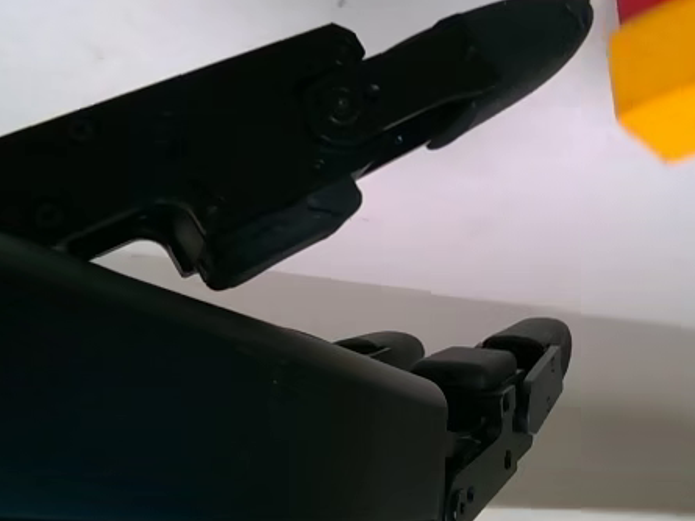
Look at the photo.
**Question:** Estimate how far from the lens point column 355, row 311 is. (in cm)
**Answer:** 80.1

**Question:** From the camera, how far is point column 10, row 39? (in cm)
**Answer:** 37.8

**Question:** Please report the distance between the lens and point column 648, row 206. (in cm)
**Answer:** 52.0

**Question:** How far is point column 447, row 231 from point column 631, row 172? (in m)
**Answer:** 0.194

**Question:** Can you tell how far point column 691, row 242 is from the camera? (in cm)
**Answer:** 58.0

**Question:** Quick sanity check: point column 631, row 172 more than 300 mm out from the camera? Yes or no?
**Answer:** yes

